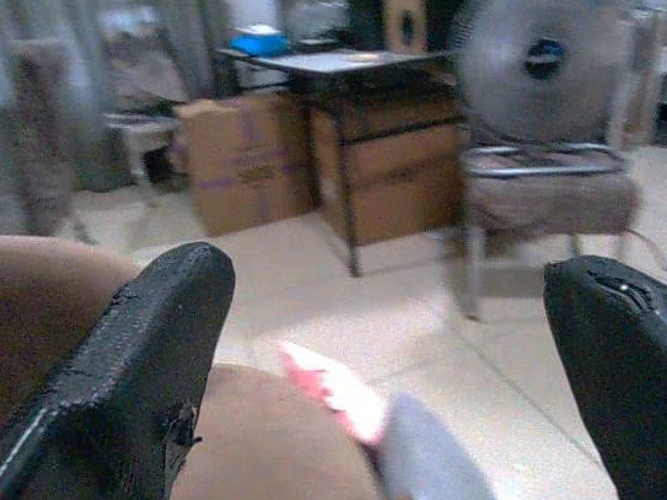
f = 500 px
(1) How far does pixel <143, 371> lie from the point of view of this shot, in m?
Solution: 0.065
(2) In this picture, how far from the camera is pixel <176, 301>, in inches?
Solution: 3.0
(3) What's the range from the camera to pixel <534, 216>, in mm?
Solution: 1223
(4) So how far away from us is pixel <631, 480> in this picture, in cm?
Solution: 7.7
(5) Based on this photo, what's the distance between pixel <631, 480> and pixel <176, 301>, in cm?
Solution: 7.5
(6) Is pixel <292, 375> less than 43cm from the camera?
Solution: no
